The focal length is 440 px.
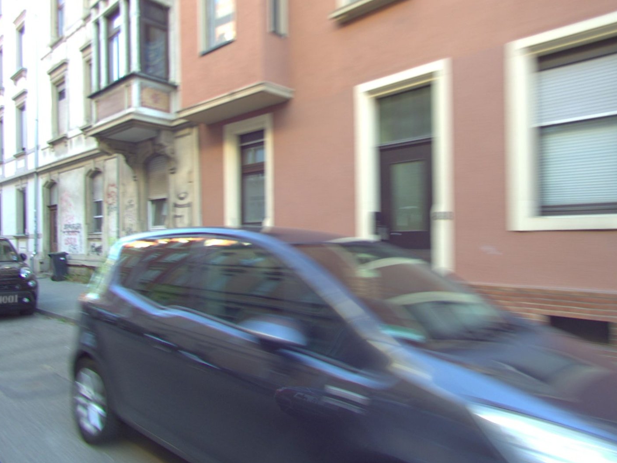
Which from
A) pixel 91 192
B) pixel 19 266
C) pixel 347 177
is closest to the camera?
pixel 347 177

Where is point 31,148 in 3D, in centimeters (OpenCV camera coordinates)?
(-1096, -320, 1756)

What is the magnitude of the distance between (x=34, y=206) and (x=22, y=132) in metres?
4.19

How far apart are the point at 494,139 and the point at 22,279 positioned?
346 inches

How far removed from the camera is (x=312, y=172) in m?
7.39

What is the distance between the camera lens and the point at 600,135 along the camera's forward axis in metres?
4.92

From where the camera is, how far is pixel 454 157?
573cm

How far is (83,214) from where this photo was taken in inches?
554

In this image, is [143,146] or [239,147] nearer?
[239,147]

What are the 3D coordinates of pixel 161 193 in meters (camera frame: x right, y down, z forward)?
(-3.68, -0.93, 11.02)

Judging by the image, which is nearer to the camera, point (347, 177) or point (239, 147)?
point (347, 177)

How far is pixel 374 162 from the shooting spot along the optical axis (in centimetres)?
671

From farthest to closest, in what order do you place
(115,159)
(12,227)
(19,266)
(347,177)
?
(12,227), (115,159), (19,266), (347,177)

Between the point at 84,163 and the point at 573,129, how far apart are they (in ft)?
44.4

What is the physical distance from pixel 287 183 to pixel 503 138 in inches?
148

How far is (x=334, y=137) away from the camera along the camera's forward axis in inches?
280

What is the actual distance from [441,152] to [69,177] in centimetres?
1333

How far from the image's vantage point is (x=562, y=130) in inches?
203

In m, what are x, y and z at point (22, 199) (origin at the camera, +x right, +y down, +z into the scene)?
(-12.15, -1.33, 18.88)

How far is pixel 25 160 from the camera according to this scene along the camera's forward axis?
18028 millimetres

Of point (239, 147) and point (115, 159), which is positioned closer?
point (239, 147)

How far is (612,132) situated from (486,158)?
4.44ft

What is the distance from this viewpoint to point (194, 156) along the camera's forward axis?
9.66m
